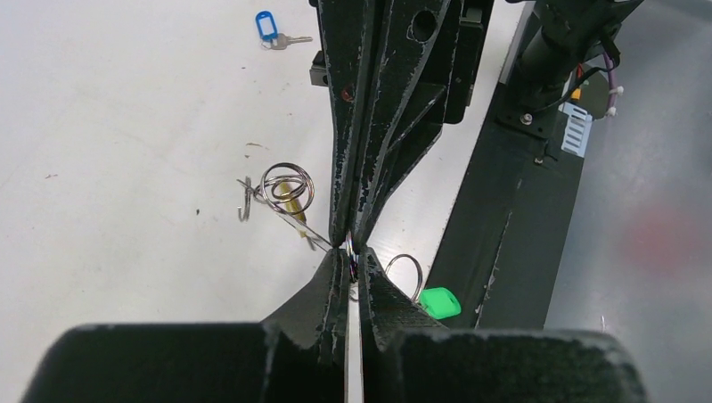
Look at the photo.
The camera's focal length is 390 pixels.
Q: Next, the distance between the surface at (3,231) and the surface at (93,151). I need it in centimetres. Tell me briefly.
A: The straight-line distance between the surface at (3,231) and the surface at (93,151) is 11.4 centimetres.
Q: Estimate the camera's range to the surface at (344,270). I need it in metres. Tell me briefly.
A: The distance between the lens and the surface at (344,270) is 0.116 metres.
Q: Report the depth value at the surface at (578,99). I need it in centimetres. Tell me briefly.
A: The estimated depth of the surface at (578,99) from the camera is 50.2 centimetres.
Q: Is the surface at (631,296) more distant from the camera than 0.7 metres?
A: No
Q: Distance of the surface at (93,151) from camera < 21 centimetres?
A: No
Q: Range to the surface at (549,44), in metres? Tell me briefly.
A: The range from the camera to the surface at (549,44) is 0.436 metres.
